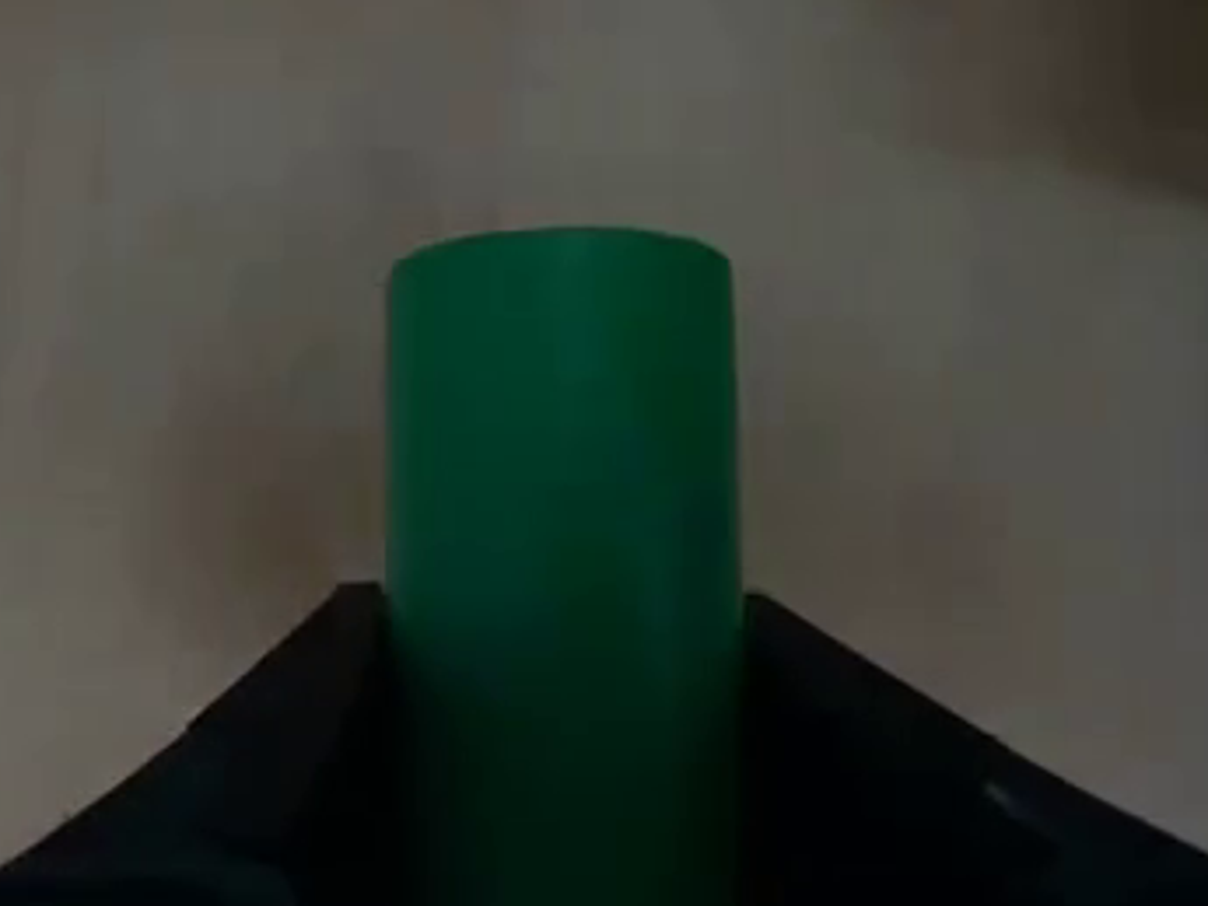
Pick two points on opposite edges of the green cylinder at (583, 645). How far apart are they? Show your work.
Real size ≈ 2.7 cm
Edges: (394, 648), (738, 643)
Size in the image = √((738 - 394)² + (648 - 643)²) = 344 px
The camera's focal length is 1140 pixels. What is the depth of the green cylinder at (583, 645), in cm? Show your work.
Depth = focal length · real size / size in the image = 1140 · 2.7 / 344 = 8.9 cm
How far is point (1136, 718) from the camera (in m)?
0.14
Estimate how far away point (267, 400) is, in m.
0.14
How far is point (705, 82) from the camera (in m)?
0.13
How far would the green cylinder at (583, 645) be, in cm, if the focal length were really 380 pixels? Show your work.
Depth = focal length · real size / size in the image = 380 · 2.7 / 344 = 3.0 cm
